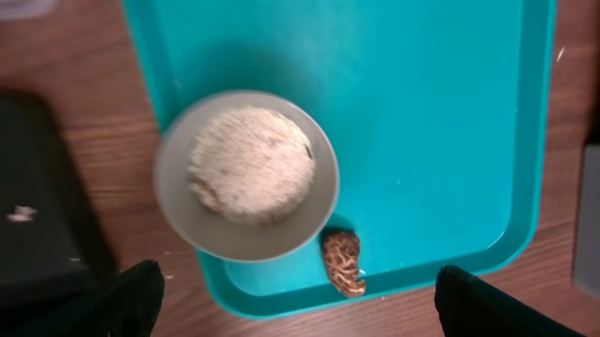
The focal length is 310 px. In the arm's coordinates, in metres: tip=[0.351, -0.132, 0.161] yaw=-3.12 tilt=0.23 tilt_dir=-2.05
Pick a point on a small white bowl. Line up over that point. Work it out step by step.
Small white bowl: at (238, 242)
Going straight down, the gripper lands at: (279, 166)
Offset right in the image ≈ -0.033 m
Offset up in the image ≈ -0.056 m
Image right, in the arm's axes = (cos(yaw), sin(yaw)) = (cos(-3.12), sin(-3.12)) = (-1.000, -0.022)
Image up, in the arm's axes = (-sin(yaw), cos(yaw)) = (0.022, -1.000)
Move = offset right · image right + offset up · image up = -0.033 · (-1.000, -0.022) + (-0.056) · (0.022, -1.000) = (0.032, 0.057) m
Target = tip + move = (0.351, -0.132) + (0.032, 0.057) = (0.383, -0.075) m
Length of the move = √(0.032² + 0.057²) = 0.065 m
Lined up before moving (within 0.02 m)? 0.065 ≥ 0.02, so no
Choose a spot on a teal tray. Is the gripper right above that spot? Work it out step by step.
Teal tray: at (415, 75)
Going straight down, the gripper lands at: (279, 166)
Offset right in the image ≈ 0.110 m
Offset up in the image ≈ 0.070 m
Image right, in the arm's axes = (cos(yaw), sin(yaw)) = (cos(-3.12), sin(-3.12)) = (-1.000, -0.022)
Image up, in the arm's axes = (-sin(yaw), cos(yaw)) = (0.022, -1.000)
Move = offset right · image right + offset up · image up = 0.110 · (-1.000, -0.022) + 0.070 · (0.022, -1.000) = (-0.108, -0.072) m
Target = tip + move = (0.351, -0.132) + (-0.108, -0.072) = (0.243, -0.204) m
Length of the move = √((-0.108)² + (-0.072)²) = 0.130 m
Lined up (within 0.02 m)? 0.130 ≥ 0.02, so no
